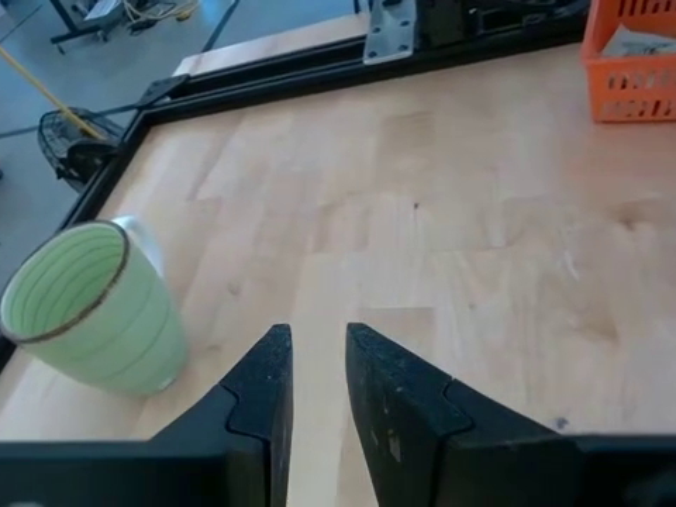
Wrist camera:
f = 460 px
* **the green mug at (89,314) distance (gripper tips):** 0.16 m
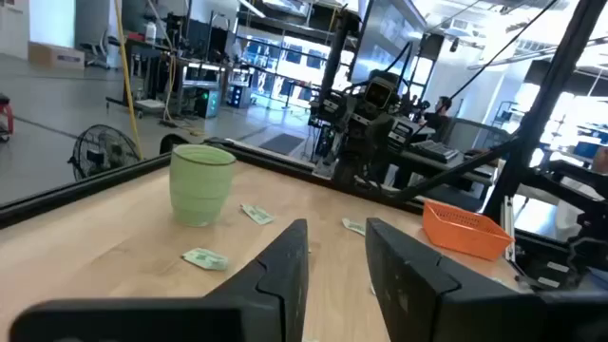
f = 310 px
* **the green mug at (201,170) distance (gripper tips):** 0.33 m
